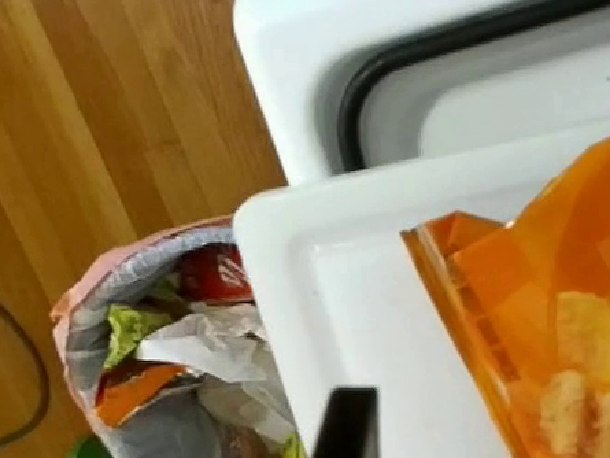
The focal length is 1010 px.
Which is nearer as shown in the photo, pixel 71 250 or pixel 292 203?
pixel 292 203

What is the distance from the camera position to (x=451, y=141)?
33.0cm

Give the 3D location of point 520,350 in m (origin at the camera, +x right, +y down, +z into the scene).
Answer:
(0.057, 0.032, 0.263)

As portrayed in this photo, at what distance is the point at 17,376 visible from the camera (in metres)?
1.55

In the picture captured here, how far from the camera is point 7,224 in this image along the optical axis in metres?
1.48

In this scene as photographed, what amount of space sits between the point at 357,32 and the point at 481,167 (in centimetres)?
6.7

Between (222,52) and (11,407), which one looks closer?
(222,52)

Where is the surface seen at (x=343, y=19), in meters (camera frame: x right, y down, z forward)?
(0.013, -0.064, 0.318)

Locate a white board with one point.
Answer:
(354, 373)

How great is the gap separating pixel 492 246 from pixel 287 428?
0.73 meters

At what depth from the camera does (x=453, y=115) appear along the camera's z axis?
32.6 cm

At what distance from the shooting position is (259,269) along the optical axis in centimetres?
30.7

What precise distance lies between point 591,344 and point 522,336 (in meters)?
0.02

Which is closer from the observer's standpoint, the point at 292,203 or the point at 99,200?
the point at 292,203

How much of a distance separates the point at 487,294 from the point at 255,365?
2.070 ft

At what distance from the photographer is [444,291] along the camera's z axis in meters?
0.28

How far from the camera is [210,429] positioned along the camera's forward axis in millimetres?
969

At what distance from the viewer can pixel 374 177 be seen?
0.29m
